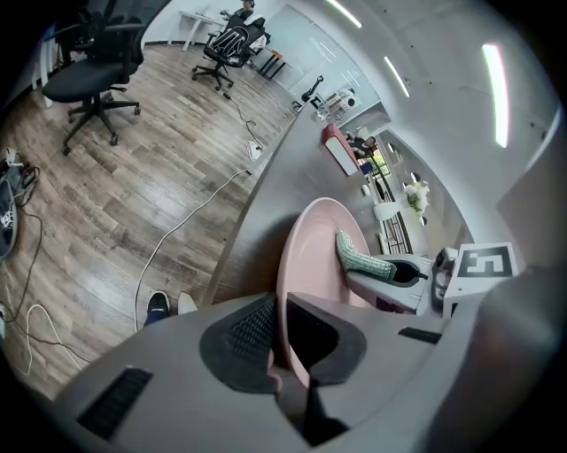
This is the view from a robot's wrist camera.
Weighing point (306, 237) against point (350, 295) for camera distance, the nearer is point (306, 237).
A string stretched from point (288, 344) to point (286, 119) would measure 305.8 cm.
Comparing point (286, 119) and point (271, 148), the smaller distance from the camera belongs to point (271, 148).
